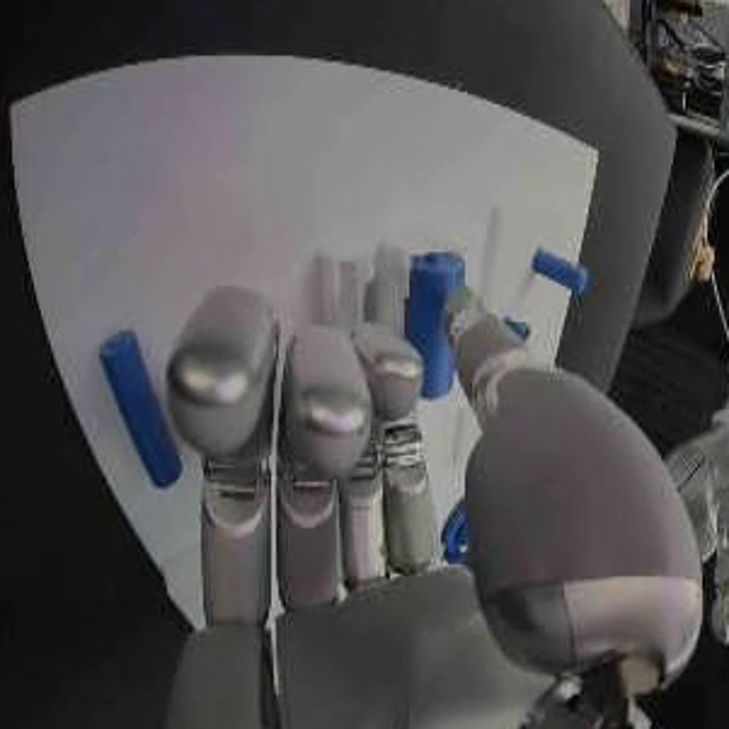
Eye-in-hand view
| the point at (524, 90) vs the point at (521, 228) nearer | the point at (524, 90) |
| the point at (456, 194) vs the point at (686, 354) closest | the point at (456, 194) |
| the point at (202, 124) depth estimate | 9.9 centimeters |
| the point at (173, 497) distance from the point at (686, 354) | 274.8 centimeters |
